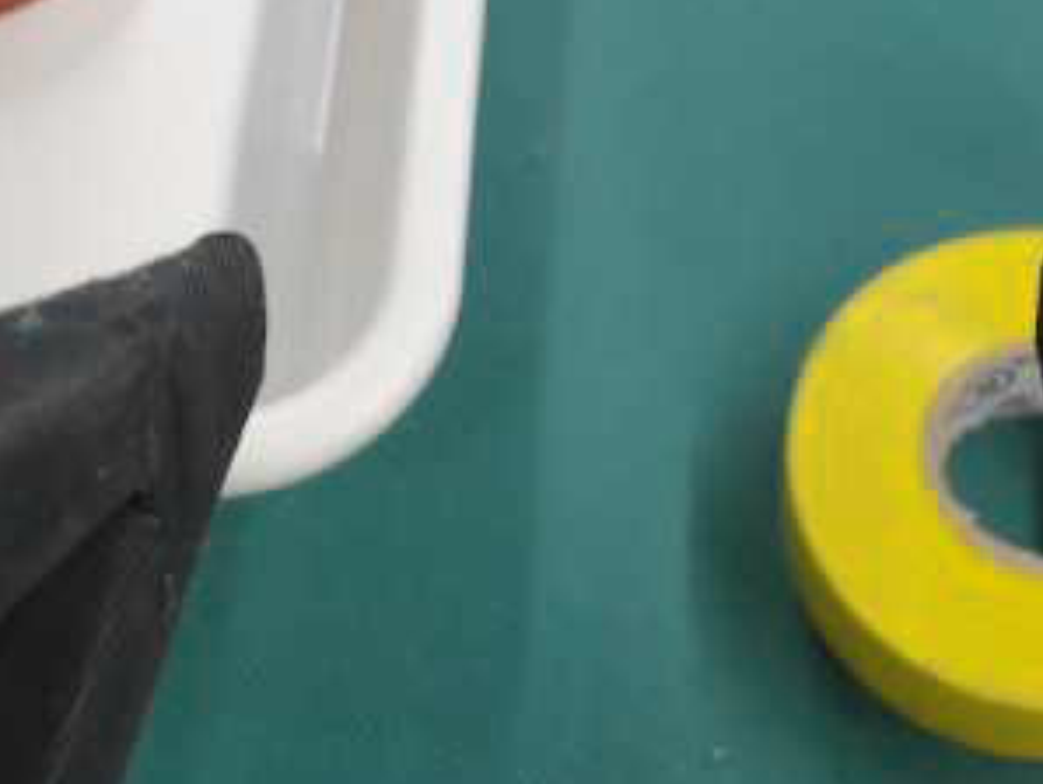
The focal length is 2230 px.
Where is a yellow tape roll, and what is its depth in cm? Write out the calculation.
Position in the image: (995, 645)
Endpoints: (924, 252), (987, 752)
Apparent size = sqrt((987 - 924)**2 + (752 - 252)**2) = 504 px
True size ~ 7.2 cm
Depth = focal length * true size / apparent size = 2230 * 7.2 / 504 = 31.9 cm
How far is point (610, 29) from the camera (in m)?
0.373
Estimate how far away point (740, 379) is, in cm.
33.7
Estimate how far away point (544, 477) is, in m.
0.328
